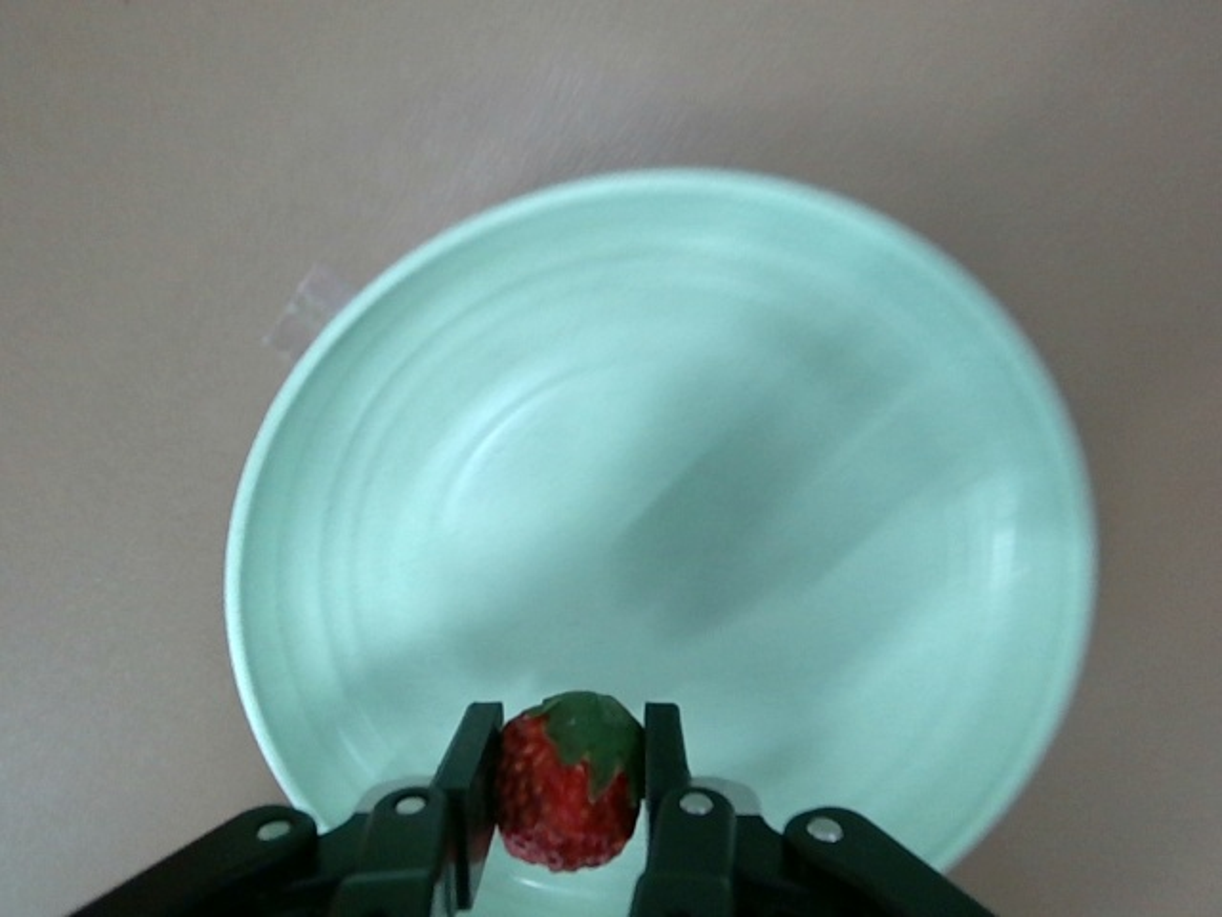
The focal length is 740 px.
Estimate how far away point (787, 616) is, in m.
0.19
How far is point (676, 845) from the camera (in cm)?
10.5
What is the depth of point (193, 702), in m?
0.20
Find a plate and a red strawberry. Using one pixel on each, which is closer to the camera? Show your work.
Plate: at (669, 459), depth ≈ 18.2 cm
Red strawberry: at (566, 793), depth ≈ 12.9 cm
Compare the depths: 12.9 < 18.2
Answer: red strawberry
